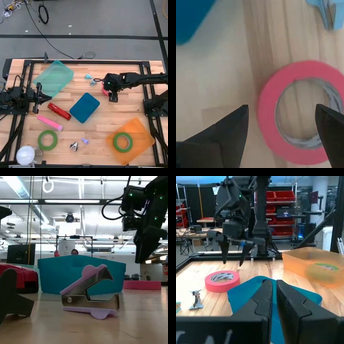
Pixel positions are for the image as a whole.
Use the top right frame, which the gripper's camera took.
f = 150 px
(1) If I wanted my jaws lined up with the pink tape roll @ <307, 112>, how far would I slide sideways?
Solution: 3.9 centimeters right or so.
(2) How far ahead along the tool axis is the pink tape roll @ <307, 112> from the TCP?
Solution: Approx. 7.3 centimeters.
